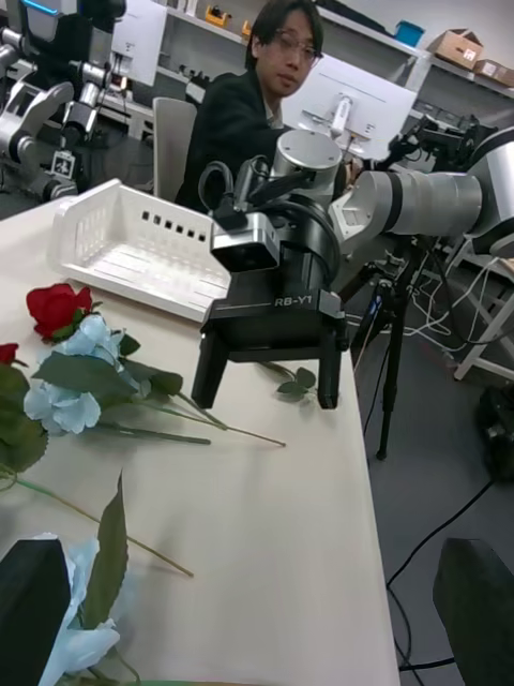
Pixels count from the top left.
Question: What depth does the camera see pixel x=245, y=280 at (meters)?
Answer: 0.351m.

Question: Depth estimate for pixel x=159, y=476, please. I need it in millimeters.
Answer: 453mm.

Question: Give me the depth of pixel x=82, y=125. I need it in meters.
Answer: 1.834m.

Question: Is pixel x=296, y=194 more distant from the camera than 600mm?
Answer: No.

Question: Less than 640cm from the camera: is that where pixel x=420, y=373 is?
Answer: Yes.

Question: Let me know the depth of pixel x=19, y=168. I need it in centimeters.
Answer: 193.5cm.

